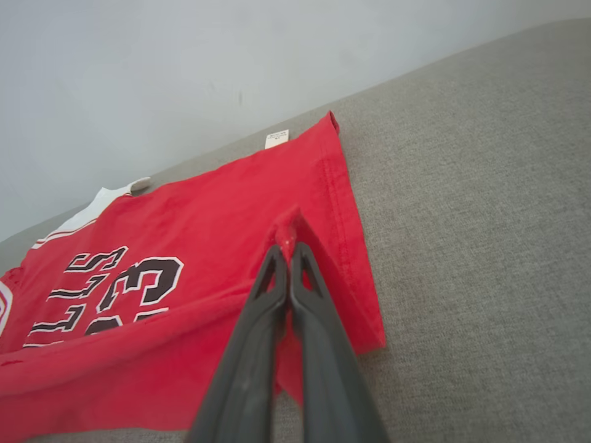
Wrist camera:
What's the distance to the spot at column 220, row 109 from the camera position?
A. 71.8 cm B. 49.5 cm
B
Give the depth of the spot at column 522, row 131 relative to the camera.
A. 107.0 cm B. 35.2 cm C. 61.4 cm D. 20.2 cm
D
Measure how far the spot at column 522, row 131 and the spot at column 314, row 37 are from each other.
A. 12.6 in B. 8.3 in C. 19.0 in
A
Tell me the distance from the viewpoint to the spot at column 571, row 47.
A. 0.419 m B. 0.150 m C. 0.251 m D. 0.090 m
C
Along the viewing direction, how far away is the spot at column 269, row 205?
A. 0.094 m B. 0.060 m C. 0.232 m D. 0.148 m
C
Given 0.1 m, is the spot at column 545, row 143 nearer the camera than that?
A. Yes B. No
B
